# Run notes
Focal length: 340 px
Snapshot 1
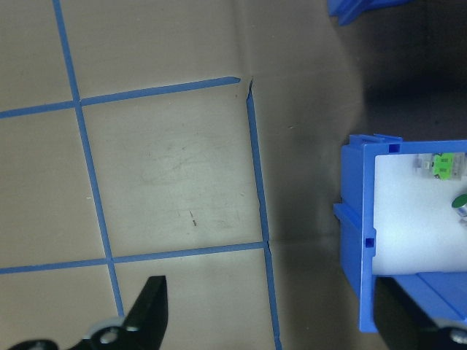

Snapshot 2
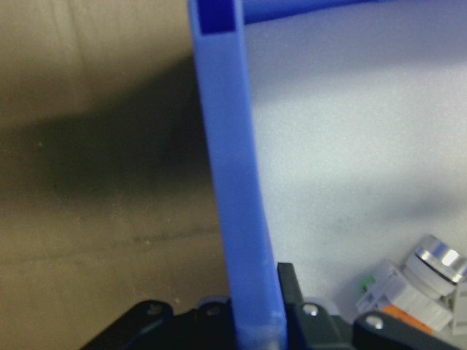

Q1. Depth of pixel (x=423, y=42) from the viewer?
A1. 0.197 m.

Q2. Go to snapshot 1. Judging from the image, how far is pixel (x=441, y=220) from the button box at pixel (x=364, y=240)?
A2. 0.177 m.

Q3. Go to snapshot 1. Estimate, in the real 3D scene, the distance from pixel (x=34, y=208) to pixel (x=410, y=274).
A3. 0.548 m.

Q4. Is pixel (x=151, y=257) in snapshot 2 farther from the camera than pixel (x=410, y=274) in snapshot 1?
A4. No.

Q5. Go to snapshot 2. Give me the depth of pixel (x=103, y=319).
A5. 0.234 m.

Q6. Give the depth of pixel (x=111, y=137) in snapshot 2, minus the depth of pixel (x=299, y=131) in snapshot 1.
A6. -0.253 m.

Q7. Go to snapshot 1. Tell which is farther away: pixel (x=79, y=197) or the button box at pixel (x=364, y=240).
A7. Pixel (x=79, y=197).

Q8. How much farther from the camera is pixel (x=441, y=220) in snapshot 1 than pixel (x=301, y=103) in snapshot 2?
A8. 0.243 m.

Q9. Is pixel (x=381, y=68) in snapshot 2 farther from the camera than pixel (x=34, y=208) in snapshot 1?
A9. No.

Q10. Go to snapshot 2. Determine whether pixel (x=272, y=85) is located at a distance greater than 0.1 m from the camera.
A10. Yes.

